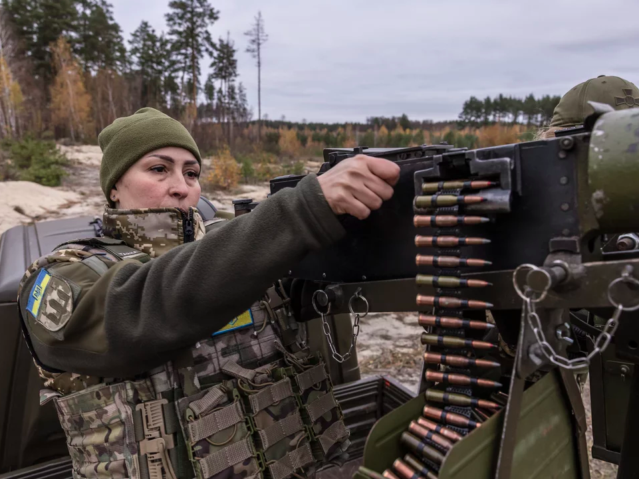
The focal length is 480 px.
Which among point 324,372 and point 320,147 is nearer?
point 324,372

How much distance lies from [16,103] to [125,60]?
12234 millimetres

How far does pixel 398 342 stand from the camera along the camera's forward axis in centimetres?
645

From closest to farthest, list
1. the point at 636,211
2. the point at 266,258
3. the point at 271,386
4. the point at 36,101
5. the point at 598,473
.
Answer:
the point at 636,211
the point at 266,258
the point at 271,386
the point at 598,473
the point at 36,101

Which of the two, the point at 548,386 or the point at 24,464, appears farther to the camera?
the point at 24,464

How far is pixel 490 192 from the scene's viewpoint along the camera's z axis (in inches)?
54.8

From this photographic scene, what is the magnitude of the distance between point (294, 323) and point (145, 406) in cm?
81

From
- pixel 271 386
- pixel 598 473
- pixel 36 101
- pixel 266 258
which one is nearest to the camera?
pixel 266 258

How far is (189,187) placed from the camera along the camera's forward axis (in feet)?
7.71

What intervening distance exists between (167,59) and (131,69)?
5.92m

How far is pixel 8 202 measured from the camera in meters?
13.0

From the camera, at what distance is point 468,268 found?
60.5 inches

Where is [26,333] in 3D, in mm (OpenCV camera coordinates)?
(-1226, 395, 1981)

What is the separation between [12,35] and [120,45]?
8.31m

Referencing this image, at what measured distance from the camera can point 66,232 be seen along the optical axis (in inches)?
130

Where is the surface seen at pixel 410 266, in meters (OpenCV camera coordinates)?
(0.33, 0.10, 1.75)

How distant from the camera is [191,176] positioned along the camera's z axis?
246 cm

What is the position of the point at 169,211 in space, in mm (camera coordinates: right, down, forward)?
(-687, -128, 2188)

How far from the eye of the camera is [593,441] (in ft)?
11.3

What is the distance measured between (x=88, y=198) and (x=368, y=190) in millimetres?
15459

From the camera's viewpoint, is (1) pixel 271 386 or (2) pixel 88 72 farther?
(2) pixel 88 72

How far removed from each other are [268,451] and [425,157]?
1438 mm

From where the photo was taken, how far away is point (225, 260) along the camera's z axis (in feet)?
4.93
